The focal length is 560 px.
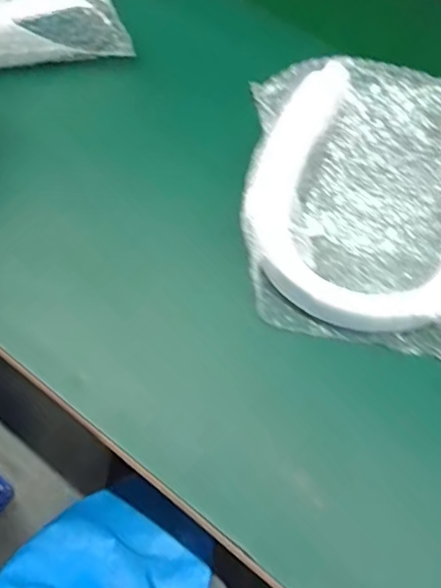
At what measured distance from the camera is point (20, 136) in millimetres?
567

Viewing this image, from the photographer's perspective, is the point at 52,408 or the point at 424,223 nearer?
the point at 424,223

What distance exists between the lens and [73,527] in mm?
580

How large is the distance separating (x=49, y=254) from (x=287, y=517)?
16.44 inches

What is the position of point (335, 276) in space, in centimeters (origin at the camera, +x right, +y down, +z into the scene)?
(8.5, -1.3, 40.9)

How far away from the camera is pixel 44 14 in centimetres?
47.1

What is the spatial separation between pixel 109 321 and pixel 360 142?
398mm

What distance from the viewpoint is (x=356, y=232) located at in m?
0.431

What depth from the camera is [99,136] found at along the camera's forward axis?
604mm

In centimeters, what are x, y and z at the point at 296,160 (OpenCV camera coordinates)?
(5.8, -10.1, 41.6)

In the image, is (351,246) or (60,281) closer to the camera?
(351,246)

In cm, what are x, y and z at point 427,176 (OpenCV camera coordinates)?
(15.9, -9.0, 41.8)

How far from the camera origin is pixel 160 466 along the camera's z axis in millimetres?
723

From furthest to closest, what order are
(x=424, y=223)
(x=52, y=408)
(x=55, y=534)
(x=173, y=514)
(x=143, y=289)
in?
1. (x=52, y=408)
2. (x=143, y=289)
3. (x=173, y=514)
4. (x=55, y=534)
5. (x=424, y=223)

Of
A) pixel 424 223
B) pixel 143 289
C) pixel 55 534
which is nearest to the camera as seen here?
pixel 424 223

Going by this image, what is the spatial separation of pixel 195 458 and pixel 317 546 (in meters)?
0.180

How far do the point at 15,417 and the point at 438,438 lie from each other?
814 millimetres

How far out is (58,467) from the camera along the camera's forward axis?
3.688ft

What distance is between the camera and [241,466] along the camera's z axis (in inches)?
27.91

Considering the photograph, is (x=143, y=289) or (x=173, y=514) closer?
(x=173, y=514)

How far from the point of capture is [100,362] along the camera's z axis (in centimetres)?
71.9

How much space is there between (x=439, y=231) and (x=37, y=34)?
1.234 feet

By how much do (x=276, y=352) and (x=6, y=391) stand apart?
63.2 cm
